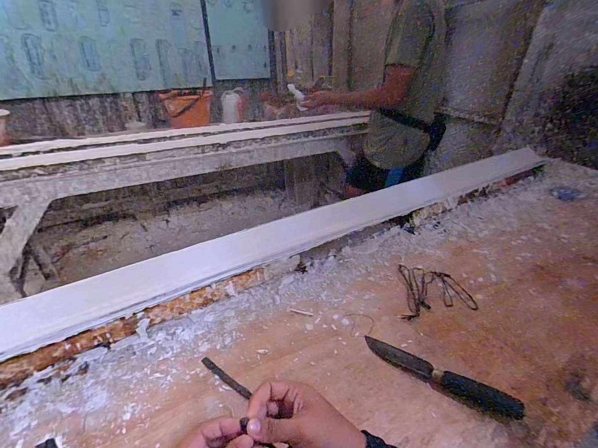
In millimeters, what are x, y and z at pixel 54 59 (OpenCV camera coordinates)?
(-1321, -889, 1613)

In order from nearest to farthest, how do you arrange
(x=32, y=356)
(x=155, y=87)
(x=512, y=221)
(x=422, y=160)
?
(x=32, y=356) → (x=512, y=221) → (x=422, y=160) → (x=155, y=87)

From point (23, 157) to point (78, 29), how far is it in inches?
38.84

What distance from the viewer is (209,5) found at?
6.050 feet

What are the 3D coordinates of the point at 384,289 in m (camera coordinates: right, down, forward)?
(0.171, 0.131, 0.601)

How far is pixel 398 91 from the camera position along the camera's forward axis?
132.3cm

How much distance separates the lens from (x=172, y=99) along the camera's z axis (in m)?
1.517

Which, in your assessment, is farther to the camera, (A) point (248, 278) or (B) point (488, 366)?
(A) point (248, 278)

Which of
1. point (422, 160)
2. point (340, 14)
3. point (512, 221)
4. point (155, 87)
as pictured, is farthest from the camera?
point (340, 14)

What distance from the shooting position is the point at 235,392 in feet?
1.382

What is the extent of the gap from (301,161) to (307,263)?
1.813 metres

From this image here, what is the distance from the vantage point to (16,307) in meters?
0.457

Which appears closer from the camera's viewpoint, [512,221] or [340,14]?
[512,221]

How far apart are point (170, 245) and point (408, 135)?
168.4cm

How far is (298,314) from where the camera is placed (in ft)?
1.784

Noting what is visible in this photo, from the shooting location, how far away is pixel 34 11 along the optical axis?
1498mm

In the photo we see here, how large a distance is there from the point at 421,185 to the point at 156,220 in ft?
6.401

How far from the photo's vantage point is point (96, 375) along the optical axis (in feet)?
1.439

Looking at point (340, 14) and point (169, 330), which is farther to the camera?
point (340, 14)

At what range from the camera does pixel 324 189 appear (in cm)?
236.3

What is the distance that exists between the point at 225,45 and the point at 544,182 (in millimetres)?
1941

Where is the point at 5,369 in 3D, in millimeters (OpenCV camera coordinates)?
(-401, 199, 408)

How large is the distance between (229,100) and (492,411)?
176.8 centimetres
